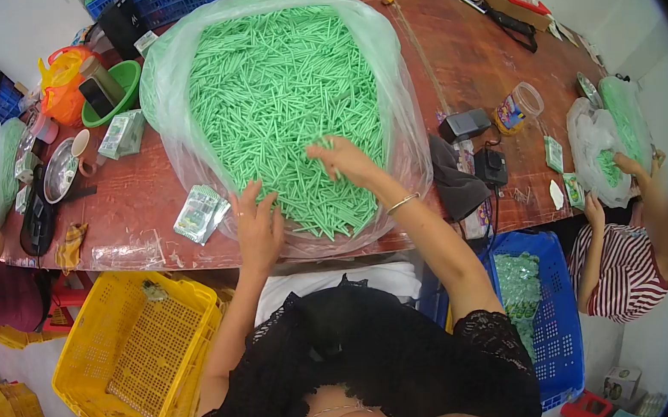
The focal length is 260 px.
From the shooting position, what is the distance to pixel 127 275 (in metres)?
0.68

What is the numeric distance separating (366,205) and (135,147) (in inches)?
23.09

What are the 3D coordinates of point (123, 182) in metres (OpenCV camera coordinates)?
(-0.529, -0.069, 0.503)

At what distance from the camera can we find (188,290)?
630 millimetres

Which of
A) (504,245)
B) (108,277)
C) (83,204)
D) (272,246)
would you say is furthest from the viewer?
(504,245)

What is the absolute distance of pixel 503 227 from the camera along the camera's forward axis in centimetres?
53.3

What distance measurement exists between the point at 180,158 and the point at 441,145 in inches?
20.76

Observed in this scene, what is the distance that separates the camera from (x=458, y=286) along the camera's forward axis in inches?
13.33

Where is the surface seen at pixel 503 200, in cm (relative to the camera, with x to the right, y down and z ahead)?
(42.2, -2.1, 55.4)

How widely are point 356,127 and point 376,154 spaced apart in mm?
67

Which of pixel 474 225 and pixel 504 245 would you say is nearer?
pixel 474 225

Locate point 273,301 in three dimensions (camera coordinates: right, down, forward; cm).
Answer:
(-13.4, 20.9, 54.9)

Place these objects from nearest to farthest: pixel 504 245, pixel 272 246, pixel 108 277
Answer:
1. pixel 272 246
2. pixel 108 277
3. pixel 504 245

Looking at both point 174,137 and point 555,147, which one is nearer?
point 174,137

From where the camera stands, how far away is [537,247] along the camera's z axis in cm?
76.7

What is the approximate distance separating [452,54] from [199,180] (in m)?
0.79

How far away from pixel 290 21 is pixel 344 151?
36.8 centimetres

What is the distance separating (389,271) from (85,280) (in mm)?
1588

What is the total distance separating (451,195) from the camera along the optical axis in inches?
19.80

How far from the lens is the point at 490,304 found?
11.50 inches

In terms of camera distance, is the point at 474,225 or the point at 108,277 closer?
the point at 474,225

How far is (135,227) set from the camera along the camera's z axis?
1.585ft

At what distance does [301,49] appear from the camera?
517 mm
